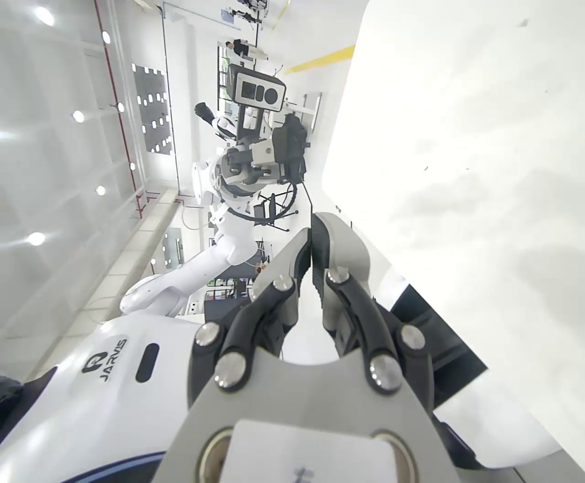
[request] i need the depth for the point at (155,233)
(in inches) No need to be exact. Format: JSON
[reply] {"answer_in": 256}
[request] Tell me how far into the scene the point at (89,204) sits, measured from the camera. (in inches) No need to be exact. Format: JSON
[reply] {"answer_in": 206}
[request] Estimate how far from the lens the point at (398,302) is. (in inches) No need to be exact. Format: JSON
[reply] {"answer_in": 33}
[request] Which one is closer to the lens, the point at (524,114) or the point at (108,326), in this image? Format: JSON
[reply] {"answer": "point at (524,114)"}
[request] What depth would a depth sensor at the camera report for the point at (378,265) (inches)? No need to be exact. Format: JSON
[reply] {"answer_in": 58}
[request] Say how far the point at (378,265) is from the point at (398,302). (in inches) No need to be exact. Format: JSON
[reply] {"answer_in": 26}
